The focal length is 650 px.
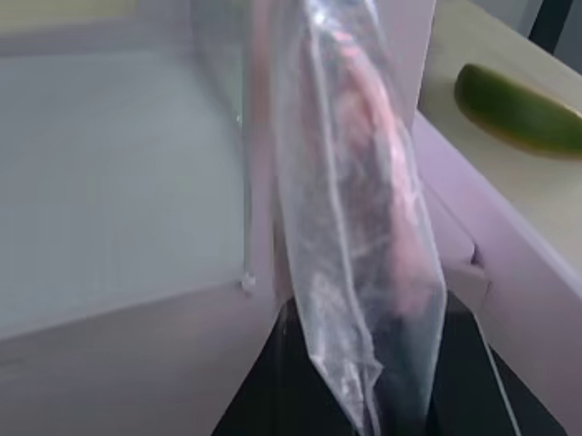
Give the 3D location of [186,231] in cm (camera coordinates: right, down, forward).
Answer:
(-3.0, 0.4, 18.5)

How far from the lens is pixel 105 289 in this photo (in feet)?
0.527

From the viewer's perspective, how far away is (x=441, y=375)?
6.4 centimetres

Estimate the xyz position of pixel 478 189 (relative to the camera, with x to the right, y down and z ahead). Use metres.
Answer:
(0.056, -0.008, 0.195)

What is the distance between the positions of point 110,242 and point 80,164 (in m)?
0.043

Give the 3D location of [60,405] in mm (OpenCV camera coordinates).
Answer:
(-57, 46, 157)

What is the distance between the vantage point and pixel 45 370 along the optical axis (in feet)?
0.494

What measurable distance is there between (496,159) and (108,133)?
0.332 m

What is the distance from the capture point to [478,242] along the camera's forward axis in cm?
19.5

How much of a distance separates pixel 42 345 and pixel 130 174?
2.92 inches

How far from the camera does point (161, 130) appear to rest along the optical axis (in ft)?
0.759

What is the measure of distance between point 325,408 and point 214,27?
23.9 centimetres

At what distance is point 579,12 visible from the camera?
2.941 ft

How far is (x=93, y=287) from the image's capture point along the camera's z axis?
0.527ft

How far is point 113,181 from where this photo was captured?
20.3 cm

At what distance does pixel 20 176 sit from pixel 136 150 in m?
0.038

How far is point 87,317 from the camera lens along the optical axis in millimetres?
149

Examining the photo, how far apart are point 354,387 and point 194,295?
0.097 meters
